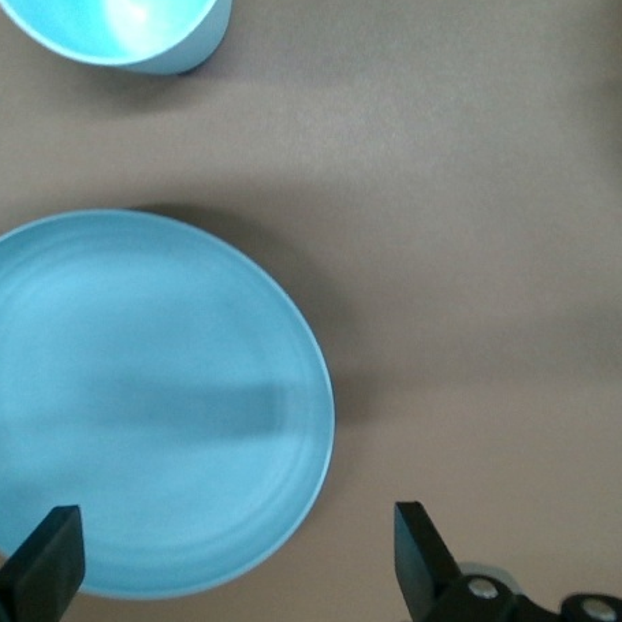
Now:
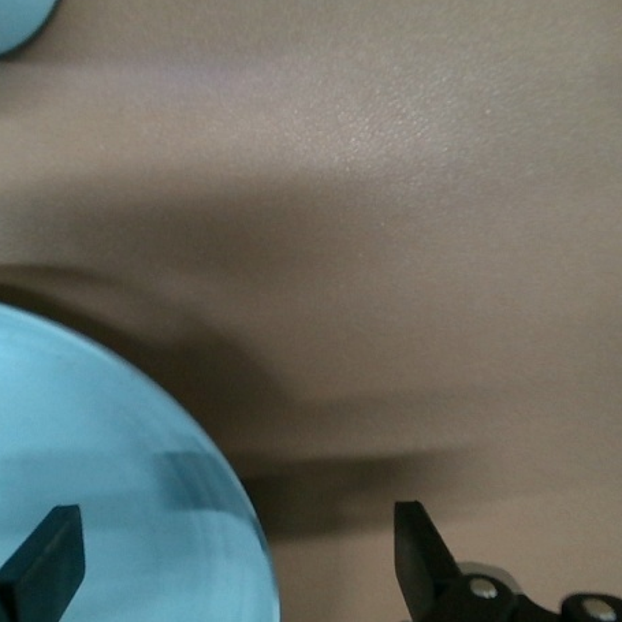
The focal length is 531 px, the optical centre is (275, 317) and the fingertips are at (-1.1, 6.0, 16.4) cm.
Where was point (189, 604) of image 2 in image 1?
[265, 446]
